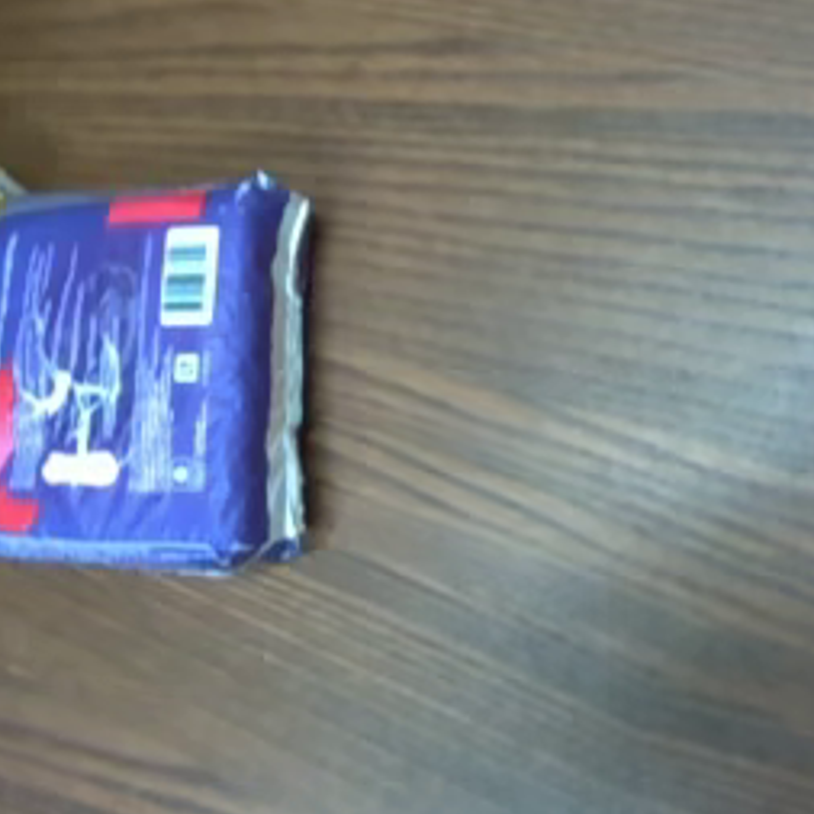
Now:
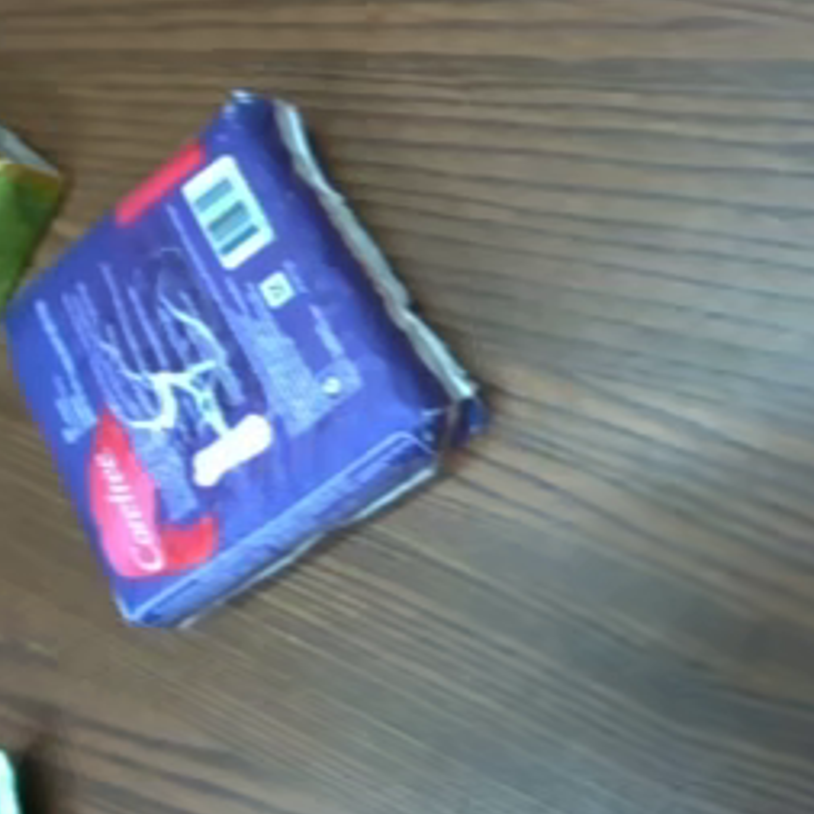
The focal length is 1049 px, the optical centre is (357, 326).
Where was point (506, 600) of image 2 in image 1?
[474, 615]
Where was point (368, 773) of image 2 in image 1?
[340, 786]
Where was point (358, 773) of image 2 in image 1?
[331, 787]
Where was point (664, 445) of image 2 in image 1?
[621, 466]
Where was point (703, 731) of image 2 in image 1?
[660, 738]
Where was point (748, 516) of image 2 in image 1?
[700, 532]
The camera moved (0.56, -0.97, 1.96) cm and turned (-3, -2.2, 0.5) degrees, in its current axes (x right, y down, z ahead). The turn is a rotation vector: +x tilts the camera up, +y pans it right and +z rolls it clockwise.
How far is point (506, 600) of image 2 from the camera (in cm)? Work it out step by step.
Same point in image 1: (474, 615)
Lens distortion: small
Corrected for the turn = (474, 615) rotated by (3, 2.2, -0.5) degrees = (515, 557)
Parallax in y = 557 - 600 = -43 px
Pixels from centre = 557 - 326 = 231 px
Depth = (focal length * move down - pixels from centre * move ahead) / parallax = (1049 * (-0.97) - 231 * 1.96) / (-43) = (-1017.53 - 452.76) / (-43) = -1470.29 / (-43) = 34.2 cm
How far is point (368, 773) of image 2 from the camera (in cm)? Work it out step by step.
Same point in image 1: (340, 786)
Lens distortion: small
Corrected for the turn = (340, 786) rotated by (3, 2.2, -0.5) degrees = (384, 722)
Parallax in y = 722 - 773 = -51 px
Pixels from centre = 722 - 326 = 396 px
Depth = (focal length * move down - pixels from centre * move ahead) / parallax = (1049 * (-0.97) - 396 * 1.96) / (-51) = (-1017.53 - 776.16) / (-51) = -1793.69 / (-51) = 35.2 cm
